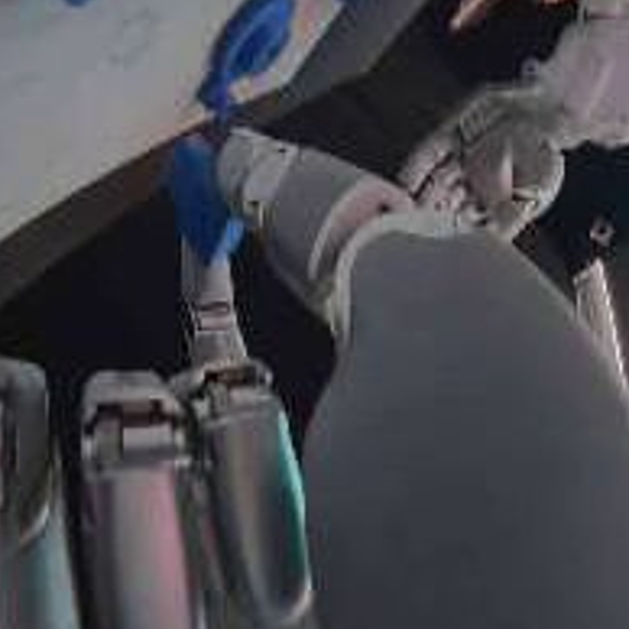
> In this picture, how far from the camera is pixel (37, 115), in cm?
Pixel (37, 115) sits about 14.4 centimeters away.
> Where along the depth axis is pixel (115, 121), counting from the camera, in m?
That's 0.204 meters.
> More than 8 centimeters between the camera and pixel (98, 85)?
yep
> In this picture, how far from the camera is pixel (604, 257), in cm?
Around 250.1 centimeters.
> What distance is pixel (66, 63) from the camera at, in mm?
Maybe 137 millimeters.
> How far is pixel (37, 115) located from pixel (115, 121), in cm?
Somewhere around 6.2 centimeters.
